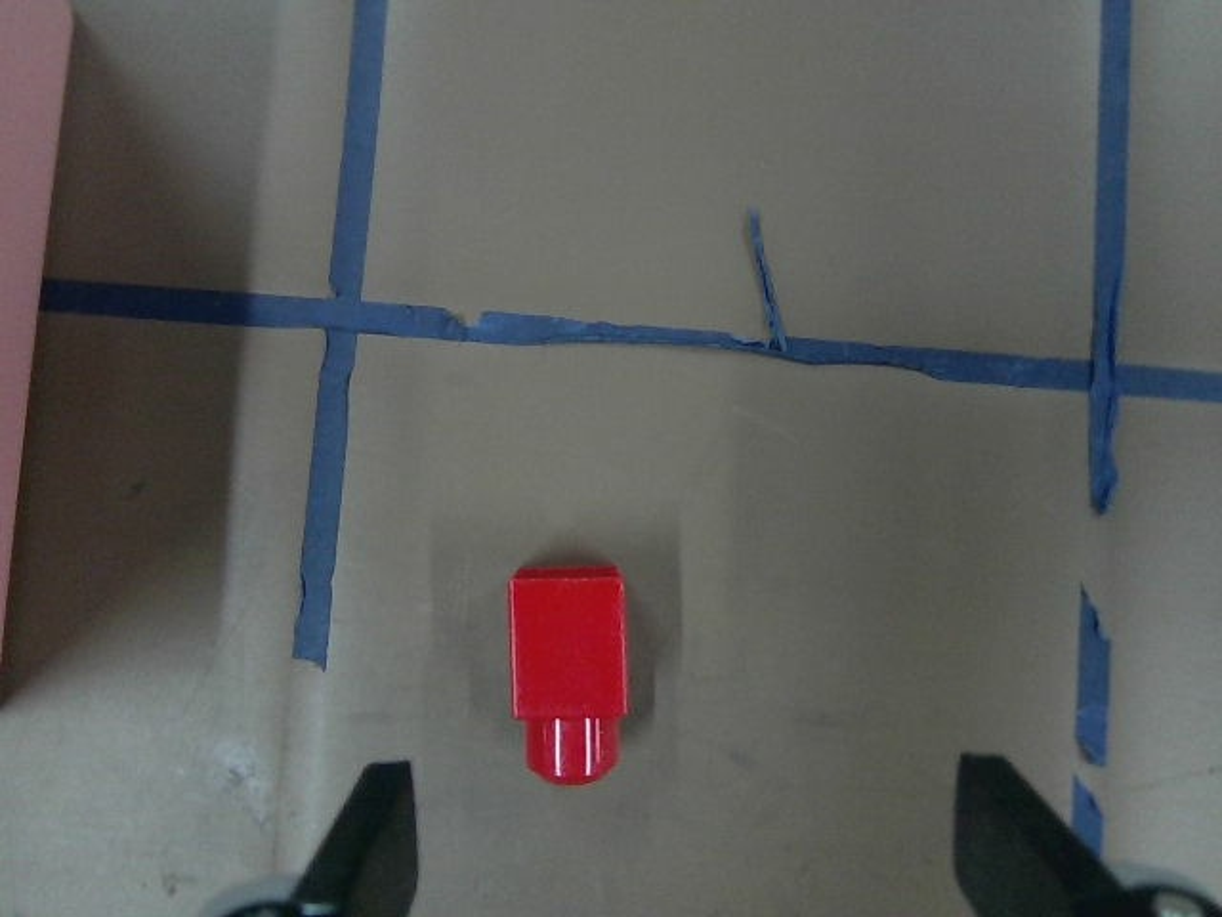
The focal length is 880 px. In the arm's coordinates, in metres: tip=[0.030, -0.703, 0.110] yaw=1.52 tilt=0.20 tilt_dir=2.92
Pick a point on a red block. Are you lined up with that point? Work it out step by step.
Red block: at (566, 612)
Going straight down, the gripper lands at: (644, 689)
Offset right in the picture ≈ -0.022 m
Offset up in the picture ≈ 0.026 m
Picture right, in the arm's axes = (cos(yaw), sin(yaw)) = (cos(1.52), sin(1.52)) = (0.051, 0.999)
Picture up, in the arm's axes = (-sin(yaw), cos(yaw)) = (-0.999, 0.051)
Move = offset right × picture right + offset up × picture up = -0.022 × (0.051, 0.999) + 0.026 × (-0.999, 0.051) = (-0.027, -0.021) m
Target = tip + move = (0.030, -0.703) + (-0.027, -0.021) = (0.003, -0.724) m
Length of the move = √((-0.027)² + (-0.021)²) = 0.034 m
Lined up (within 0.02 m)? 0.034 ≥ 0.02, so no
